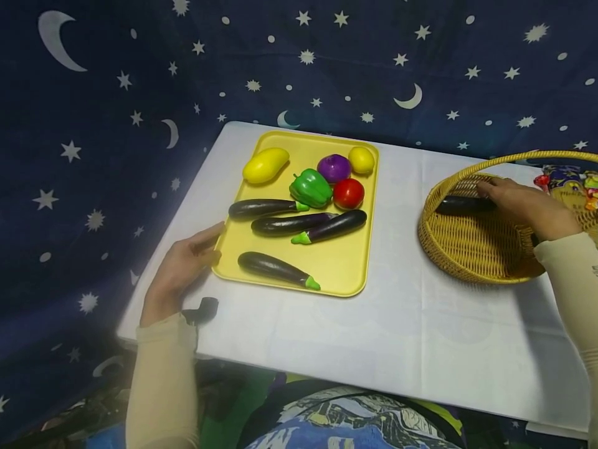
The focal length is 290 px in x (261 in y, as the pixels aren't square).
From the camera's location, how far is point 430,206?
50.4 cm

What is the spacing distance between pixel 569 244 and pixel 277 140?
24.57 inches

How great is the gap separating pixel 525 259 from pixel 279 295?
1.643 ft

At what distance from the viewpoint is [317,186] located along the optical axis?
1.979 feet

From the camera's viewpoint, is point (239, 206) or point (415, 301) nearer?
point (415, 301)

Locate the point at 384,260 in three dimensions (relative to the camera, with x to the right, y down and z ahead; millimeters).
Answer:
(172, 80, 574)

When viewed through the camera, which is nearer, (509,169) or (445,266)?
(445,266)

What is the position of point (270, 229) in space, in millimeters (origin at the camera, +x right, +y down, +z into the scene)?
(-58, 12, 602)

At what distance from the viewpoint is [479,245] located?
574 mm

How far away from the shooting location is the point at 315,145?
0.712 m

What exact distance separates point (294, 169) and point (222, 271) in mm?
312

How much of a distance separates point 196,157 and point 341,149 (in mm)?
341

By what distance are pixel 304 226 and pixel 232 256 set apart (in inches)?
6.14

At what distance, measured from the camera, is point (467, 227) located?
0.592m

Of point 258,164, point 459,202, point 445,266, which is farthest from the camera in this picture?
point 258,164

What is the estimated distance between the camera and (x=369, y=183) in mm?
665

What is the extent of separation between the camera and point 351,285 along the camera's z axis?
55.4 centimetres

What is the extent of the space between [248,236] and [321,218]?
6.00 inches

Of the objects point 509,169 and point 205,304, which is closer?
point 205,304

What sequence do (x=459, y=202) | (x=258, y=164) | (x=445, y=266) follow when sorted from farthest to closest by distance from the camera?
(x=258, y=164), (x=459, y=202), (x=445, y=266)

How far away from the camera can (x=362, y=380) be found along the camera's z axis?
1.591 feet

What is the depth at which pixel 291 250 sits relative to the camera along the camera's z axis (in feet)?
1.918

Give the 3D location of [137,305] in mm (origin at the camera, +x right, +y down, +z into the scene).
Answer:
(-303, 170, 580)
